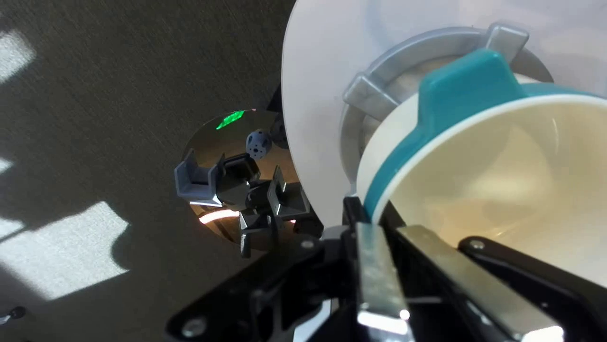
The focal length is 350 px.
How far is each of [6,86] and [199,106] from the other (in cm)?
71.0

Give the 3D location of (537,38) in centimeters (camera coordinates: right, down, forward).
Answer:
(12.8, -7.4, 19.2)

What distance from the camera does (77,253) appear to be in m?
1.696

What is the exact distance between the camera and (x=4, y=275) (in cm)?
184.4

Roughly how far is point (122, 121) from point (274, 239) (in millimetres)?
763

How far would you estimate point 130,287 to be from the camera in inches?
70.47

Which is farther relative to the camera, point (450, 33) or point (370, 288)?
point (450, 33)

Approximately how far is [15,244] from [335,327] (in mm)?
2179

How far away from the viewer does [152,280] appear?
1.742 m

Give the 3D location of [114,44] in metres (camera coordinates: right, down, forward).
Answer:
(-0.612, -0.411, 1.118)

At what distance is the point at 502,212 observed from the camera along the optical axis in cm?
19.0

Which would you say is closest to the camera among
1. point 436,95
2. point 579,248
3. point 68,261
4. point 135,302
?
point 436,95

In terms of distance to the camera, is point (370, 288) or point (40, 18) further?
point (40, 18)

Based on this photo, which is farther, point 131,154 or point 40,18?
point 131,154

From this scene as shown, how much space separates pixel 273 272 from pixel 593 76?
8.52 inches

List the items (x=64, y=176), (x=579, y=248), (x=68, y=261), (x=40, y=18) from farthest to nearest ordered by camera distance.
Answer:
(x=68, y=261)
(x=64, y=176)
(x=40, y=18)
(x=579, y=248)

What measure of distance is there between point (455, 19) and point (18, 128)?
1650 millimetres

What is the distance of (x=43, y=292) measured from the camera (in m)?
1.887

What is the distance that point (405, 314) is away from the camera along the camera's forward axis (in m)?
0.074

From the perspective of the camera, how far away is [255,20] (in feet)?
3.365

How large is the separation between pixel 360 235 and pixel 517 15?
0.155 m

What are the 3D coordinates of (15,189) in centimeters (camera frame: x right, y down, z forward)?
(-125.5, 7.3, 151.1)

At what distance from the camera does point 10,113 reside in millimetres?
1305
